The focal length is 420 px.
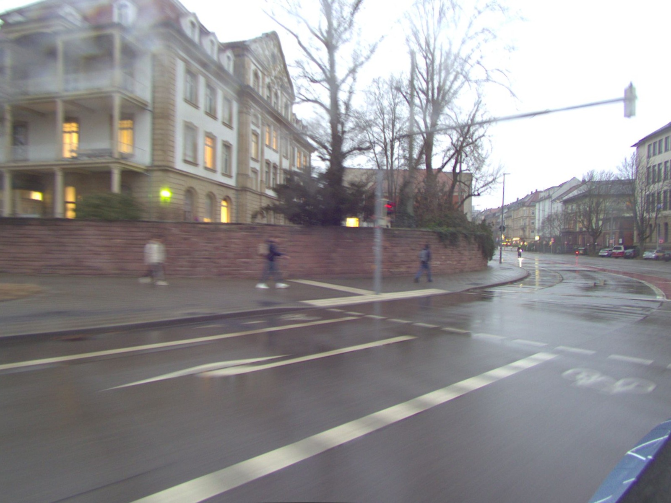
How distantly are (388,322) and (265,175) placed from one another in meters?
27.8

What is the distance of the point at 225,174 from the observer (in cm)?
3618

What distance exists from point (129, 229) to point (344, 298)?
362 inches

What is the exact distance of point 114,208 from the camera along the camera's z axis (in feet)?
51.9

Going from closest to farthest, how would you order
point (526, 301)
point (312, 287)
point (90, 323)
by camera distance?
point (90, 323) < point (526, 301) < point (312, 287)

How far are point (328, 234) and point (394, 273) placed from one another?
14.1 feet

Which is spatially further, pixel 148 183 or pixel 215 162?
pixel 215 162

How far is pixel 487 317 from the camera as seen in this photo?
9.74 meters

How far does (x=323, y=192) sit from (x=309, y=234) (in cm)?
215

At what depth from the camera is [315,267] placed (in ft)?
60.8

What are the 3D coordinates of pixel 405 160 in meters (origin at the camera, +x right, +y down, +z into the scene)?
(3.52, -4.42, 21.34)

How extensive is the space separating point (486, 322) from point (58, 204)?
27576 millimetres

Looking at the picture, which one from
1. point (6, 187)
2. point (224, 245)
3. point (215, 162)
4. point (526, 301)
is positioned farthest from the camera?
point (215, 162)

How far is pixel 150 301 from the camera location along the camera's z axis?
33.8 ft

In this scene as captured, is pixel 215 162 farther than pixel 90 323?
Yes

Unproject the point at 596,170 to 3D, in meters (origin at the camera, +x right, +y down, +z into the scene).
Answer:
(47.08, -14.07, 78.59)

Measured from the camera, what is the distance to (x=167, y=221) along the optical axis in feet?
53.2

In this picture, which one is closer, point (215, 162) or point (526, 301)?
point (526, 301)

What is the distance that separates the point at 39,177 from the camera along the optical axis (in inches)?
1172

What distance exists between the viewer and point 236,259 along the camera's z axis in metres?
17.1

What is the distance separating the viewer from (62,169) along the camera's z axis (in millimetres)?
26257

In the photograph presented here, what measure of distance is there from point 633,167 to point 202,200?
6332 cm

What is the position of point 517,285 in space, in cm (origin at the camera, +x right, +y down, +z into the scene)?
(792, 144, 1883)
